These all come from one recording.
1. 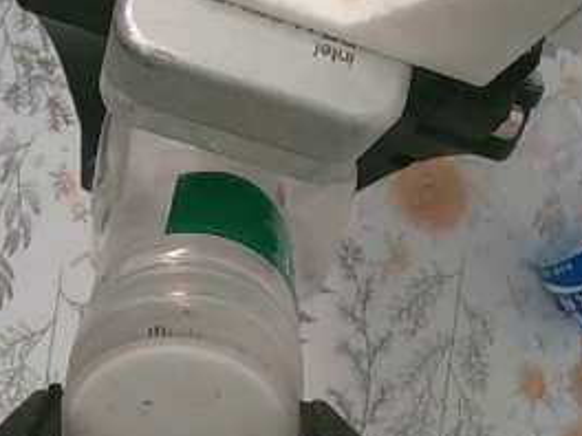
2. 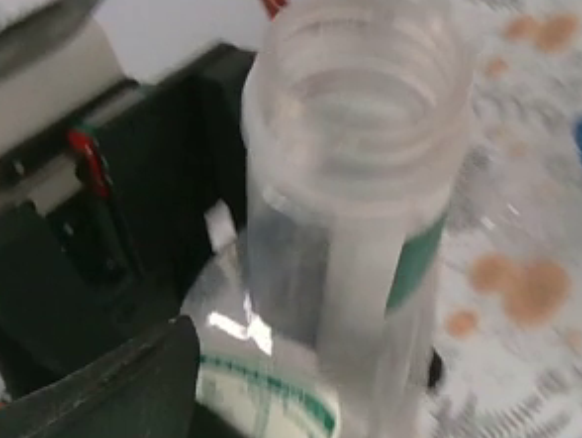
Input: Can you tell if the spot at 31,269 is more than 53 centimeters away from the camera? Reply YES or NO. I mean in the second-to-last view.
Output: NO
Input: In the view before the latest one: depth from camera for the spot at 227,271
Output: Around 15 centimeters
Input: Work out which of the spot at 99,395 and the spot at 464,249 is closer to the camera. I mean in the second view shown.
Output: The spot at 99,395
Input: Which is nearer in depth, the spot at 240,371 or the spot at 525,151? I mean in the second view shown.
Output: The spot at 240,371
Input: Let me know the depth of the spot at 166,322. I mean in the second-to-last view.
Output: Around 13 centimeters
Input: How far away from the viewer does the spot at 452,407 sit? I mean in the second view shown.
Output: Around 47 centimeters
